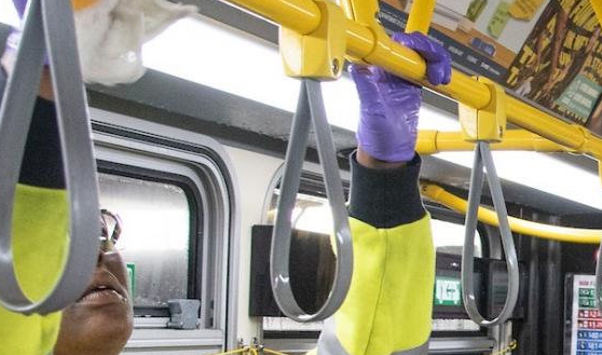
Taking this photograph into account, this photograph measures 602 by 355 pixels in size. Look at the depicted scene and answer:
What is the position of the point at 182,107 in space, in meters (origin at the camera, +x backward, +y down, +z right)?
(-3.04, -0.20, -0.33)

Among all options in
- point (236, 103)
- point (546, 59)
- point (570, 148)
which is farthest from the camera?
point (546, 59)

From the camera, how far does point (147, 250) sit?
319 centimetres

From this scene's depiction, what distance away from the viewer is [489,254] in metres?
5.59

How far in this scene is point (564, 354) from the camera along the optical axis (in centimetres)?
575

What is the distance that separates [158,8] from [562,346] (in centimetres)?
511

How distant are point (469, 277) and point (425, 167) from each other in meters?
2.69

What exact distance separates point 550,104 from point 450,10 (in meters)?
1.10

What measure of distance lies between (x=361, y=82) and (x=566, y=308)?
4386mm

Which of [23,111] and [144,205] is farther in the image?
[144,205]

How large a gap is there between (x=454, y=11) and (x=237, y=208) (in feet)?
2.98

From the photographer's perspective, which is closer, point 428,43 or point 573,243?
point 428,43

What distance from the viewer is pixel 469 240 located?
5.61ft

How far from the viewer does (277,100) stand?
2946 mm

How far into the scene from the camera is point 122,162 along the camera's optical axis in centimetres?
300

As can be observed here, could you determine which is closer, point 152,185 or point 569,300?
point 152,185

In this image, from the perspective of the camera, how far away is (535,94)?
422 cm

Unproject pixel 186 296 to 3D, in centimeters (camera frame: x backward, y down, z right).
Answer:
(-335, 37, -36)

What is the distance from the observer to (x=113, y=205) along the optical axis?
10.1 feet

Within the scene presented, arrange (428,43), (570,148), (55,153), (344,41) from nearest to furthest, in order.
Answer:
(55,153) < (344,41) < (428,43) < (570,148)

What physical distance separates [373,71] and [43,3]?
906 millimetres

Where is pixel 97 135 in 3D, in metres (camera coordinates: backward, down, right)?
(-2.86, -0.11, -0.54)

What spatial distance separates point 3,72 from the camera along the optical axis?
92cm
